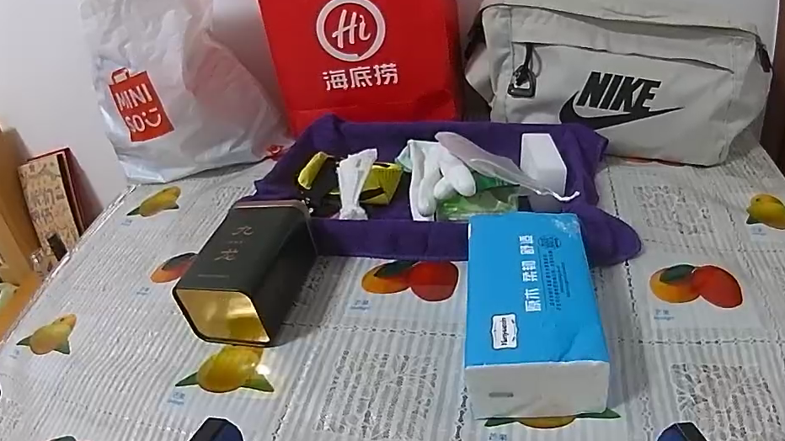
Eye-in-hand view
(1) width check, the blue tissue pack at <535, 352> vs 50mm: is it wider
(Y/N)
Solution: Y
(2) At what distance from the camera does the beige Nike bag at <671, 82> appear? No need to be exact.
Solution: Somewhere near 516mm.
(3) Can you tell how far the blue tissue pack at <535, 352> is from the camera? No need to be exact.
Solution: I'd estimate 301mm.
